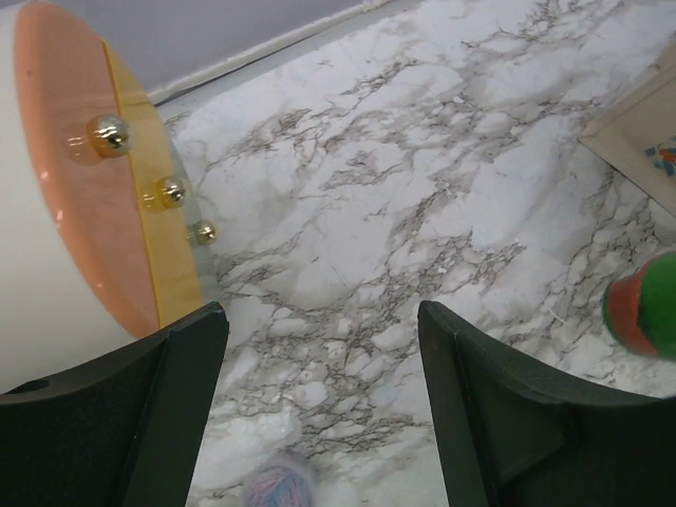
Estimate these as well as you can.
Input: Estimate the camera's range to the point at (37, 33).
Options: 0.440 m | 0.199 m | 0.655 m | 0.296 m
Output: 0.199 m
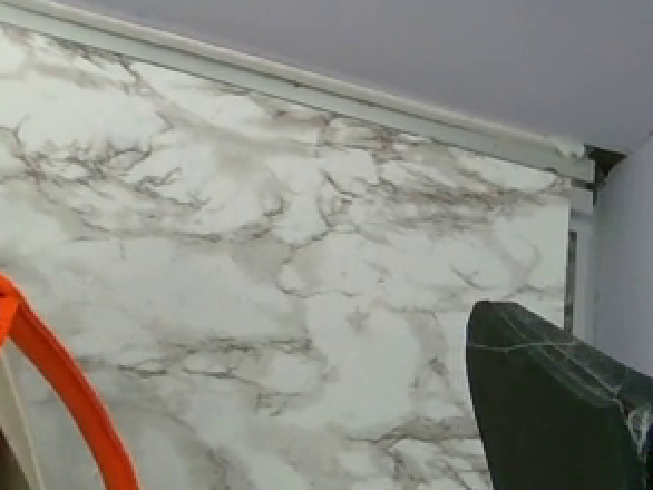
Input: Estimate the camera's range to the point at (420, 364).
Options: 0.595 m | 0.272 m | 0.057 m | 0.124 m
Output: 0.595 m
